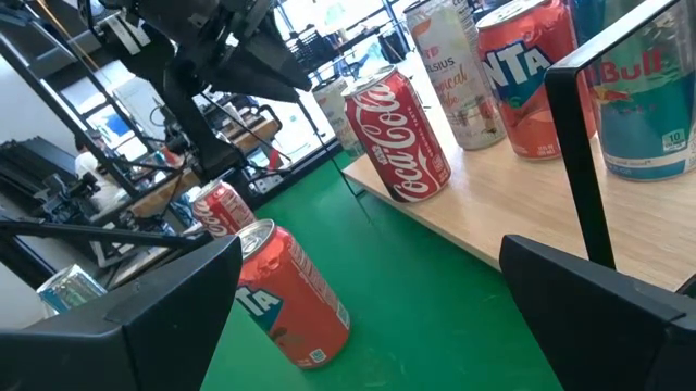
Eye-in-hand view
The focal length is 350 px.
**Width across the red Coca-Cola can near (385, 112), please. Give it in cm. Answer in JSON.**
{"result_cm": 6.1}

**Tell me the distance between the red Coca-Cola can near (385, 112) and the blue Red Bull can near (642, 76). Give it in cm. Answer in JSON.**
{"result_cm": 16.7}

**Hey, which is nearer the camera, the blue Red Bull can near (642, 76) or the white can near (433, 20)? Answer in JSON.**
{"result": "blue Red Bull can"}

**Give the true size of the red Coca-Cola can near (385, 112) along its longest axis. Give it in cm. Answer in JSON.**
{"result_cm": 12.2}

